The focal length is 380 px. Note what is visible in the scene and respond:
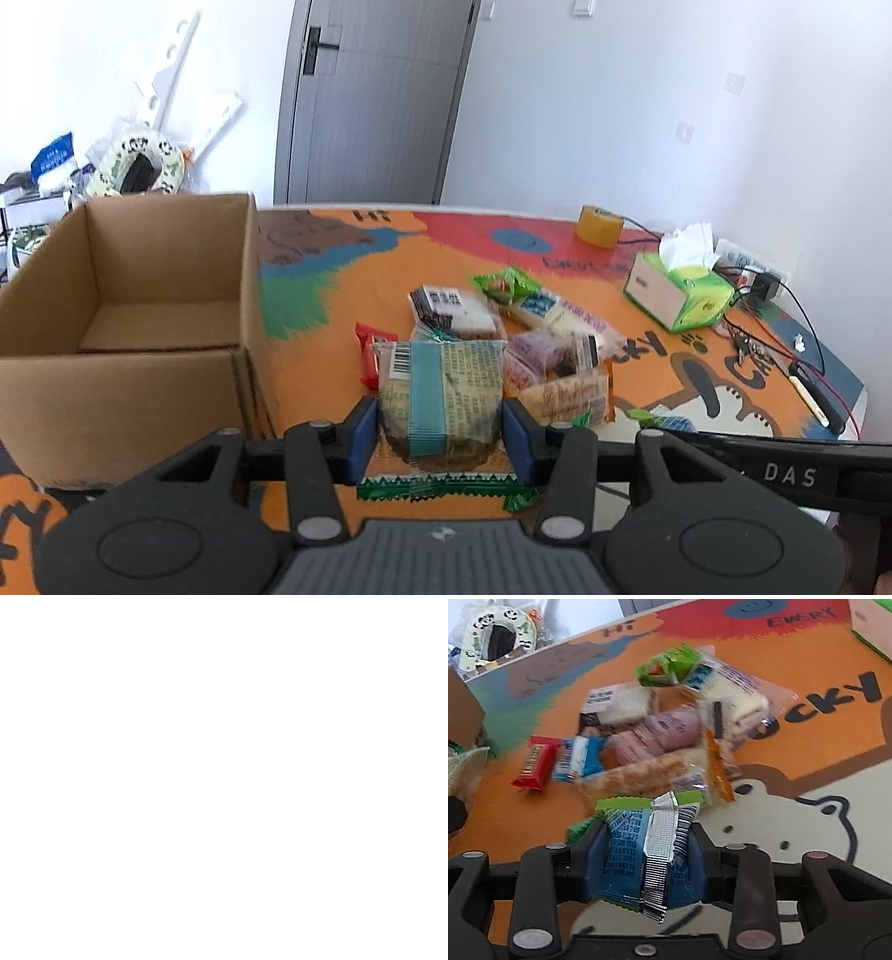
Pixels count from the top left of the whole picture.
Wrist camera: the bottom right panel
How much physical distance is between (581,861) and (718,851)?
0.123 feet

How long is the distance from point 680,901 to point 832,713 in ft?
0.740

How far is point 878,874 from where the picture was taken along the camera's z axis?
0.180 m

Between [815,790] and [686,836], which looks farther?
[815,790]

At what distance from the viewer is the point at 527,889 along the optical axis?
0.074 meters

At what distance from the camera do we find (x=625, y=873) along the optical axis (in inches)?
4.92

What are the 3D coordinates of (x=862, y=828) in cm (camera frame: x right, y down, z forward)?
(11.4, 3.1, 20.4)

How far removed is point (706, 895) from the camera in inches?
3.82

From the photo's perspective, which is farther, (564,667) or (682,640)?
(564,667)

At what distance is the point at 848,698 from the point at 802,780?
0.338 feet

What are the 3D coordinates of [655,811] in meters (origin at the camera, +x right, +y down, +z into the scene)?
(-0.005, 0.012, 0.136)

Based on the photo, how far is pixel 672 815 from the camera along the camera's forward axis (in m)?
0.134

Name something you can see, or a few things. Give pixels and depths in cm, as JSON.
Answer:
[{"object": "blue packet", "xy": [579, 757], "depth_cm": 28.7}, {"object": "red snack bar", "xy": [536, 762], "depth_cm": 31.4}]

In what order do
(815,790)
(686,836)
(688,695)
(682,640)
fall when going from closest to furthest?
(686,836)
(815,790)
(688,695)
(682,640)

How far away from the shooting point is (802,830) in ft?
0.712

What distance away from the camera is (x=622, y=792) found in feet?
0.776

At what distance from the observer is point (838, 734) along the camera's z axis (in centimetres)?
26.5

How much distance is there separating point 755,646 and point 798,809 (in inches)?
9.36
